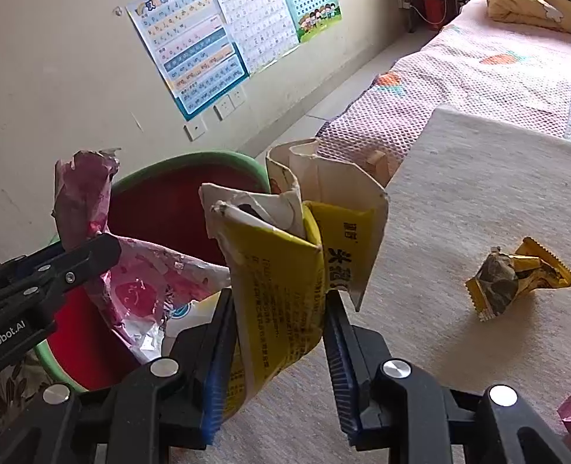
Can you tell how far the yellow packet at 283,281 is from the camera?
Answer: 98 mm
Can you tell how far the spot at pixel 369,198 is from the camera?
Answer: 112 mm
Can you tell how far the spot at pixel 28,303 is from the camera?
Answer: 102 mm
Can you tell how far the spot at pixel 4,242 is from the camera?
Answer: 1066 mm
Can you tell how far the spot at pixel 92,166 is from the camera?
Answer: 166 mm
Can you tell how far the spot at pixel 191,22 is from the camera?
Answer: 1262 mm
